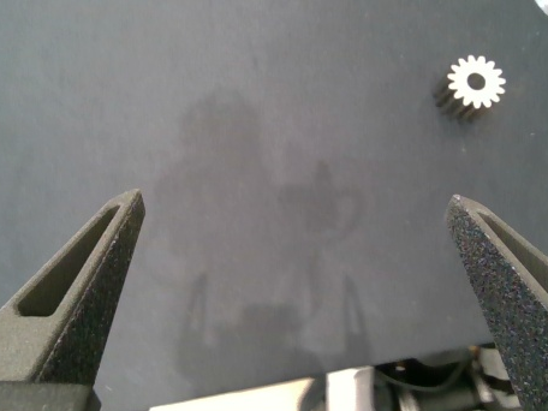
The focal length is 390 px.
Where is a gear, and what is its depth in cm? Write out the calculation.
Position in the image: (470, 89)
Edge pixels: (450, 66), (486, 108)
Span in pixels = sqrt((486 - 450)**2 + (108 - 66)**2) = 55 px
Physical span ~ 4.1 cm
Depth = focal length * physical span / span in pixels = 390 * 4.1 / 55 = 29.1 cm
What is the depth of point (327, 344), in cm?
27.7
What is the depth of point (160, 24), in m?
0.320
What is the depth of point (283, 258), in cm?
28.7
